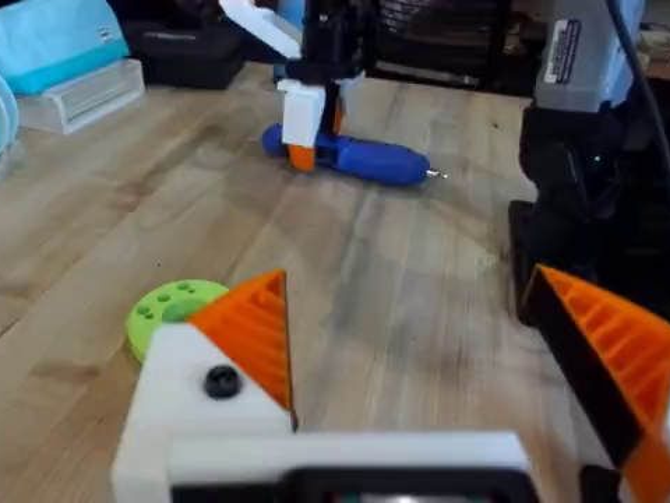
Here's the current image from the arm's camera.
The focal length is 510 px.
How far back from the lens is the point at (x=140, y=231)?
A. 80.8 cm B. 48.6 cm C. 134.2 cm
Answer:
B.
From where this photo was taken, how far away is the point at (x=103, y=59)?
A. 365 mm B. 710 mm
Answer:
B.
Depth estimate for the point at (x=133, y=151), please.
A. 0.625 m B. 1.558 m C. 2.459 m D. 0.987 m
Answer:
A.
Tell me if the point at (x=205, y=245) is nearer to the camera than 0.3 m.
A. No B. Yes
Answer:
A.
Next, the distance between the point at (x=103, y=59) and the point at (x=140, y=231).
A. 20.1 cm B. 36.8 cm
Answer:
B.
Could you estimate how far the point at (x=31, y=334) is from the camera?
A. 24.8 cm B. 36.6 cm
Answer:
B.
